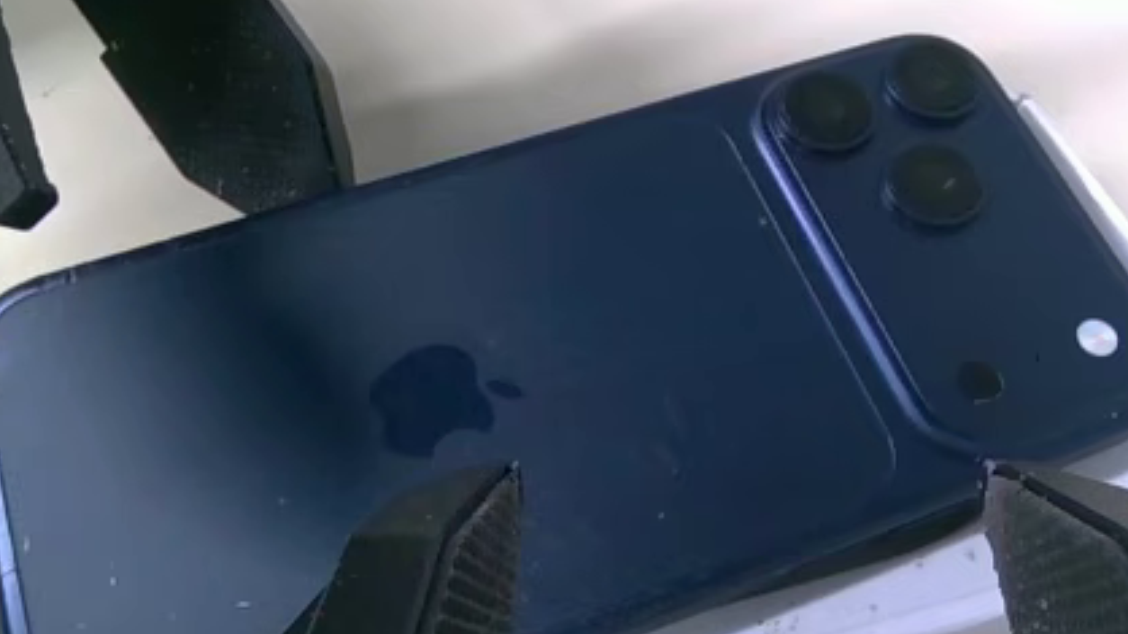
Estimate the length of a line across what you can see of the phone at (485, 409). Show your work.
True size ≈ 17.1 cm
Opposite edges: (3, 582), (1075, 198)
Size in the image = √((1075 − 3)² + (582 − 198)²) = 1139 px
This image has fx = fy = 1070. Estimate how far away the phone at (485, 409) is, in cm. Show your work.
Distance from the camera = focal length × true size ÷ size in the image = 1070 × 17.1 ÷ 1139 = 16.1 cm
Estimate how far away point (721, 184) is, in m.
0.177
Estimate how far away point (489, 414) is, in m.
0.149
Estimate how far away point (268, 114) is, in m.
0.166
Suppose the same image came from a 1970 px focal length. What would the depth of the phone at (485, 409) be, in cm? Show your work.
Distance from the camera = focal length × true size ÷ size in the image = 1970 × 17.1 ÷ 1139 = 29.6 cm
